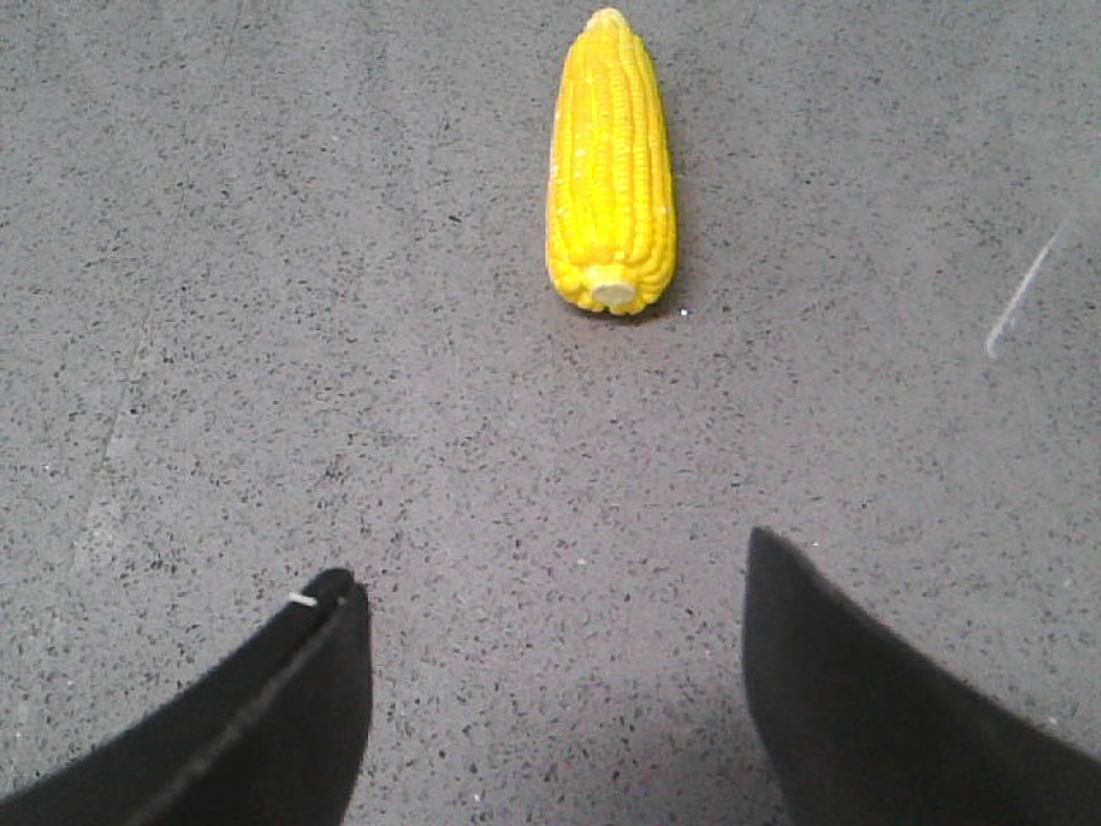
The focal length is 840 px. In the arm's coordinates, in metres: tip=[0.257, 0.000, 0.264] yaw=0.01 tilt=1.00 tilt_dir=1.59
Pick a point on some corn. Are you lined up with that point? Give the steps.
Corn: pixel (611, 164)
Spot straight below the gripper: below the picture
Offset right in the picture ≈ 0.020 m
Offset up in the picture ≈ 0.229 m
Picture right, in the arm's axes = (cos(yaw), sin(yaw)) = (cos(0.01), sin(0.01)) = (1.000, 0.010)
Picture up, in the arm's axes = (-sin(yaw), cos(yaw)) = (-0.010, 1.000)
Move = offset right * picture right + offset up * picture up = 0.020 * (1.000, 0.010) + 0.229 * (-0.010, 1.000) = (0.018, 0.229) m
Target = tip + move = (0.257, 0.000) + (0.018, 0.229) = (0.275, 0.229) m
Length of the move = sqrt(0.018^2 + 0.229^2) = 0.230 m
Lined up (within 0.02 m)? 0.230 >= 0.02, so no
